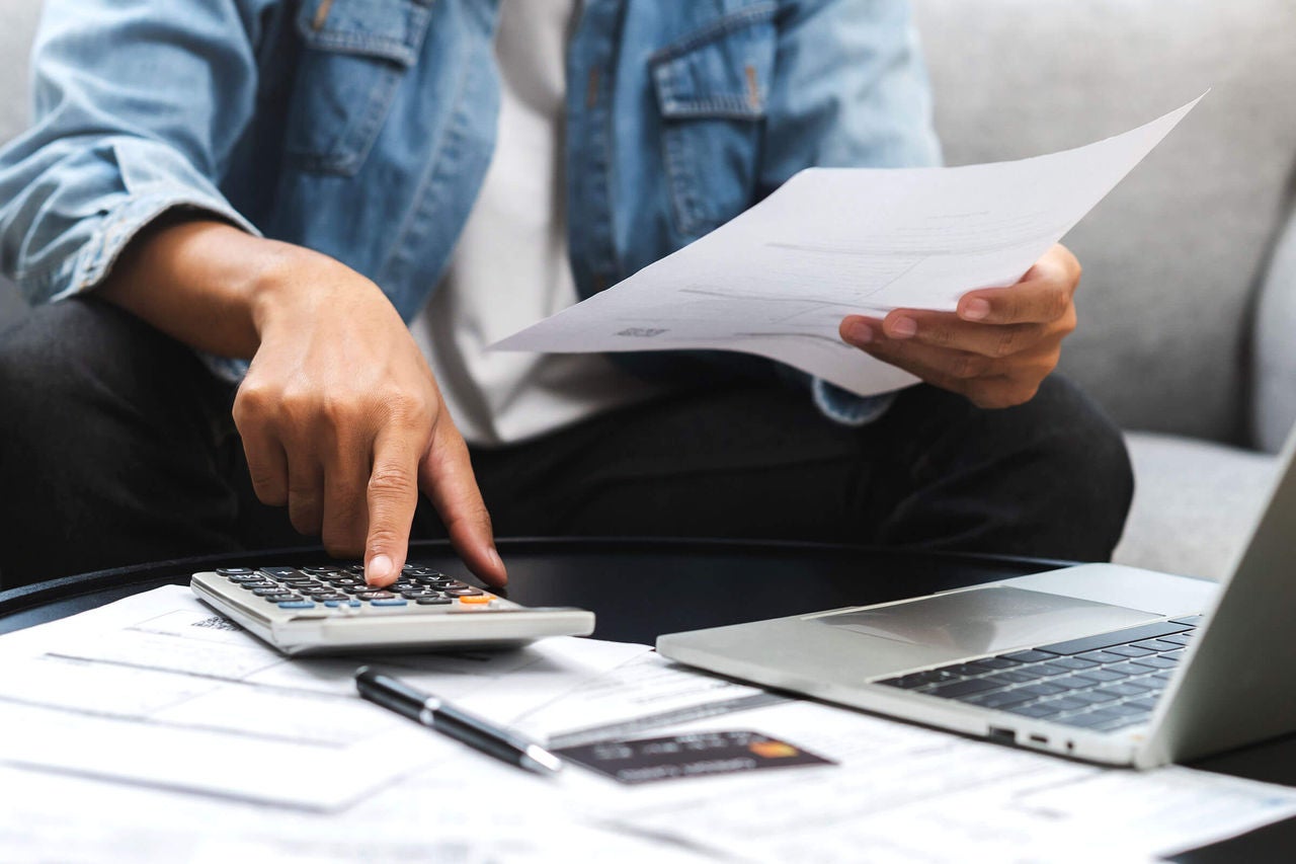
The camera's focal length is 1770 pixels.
**What distance separates the laptop keyboard from the camera?**
approximately 63.9 centimetres

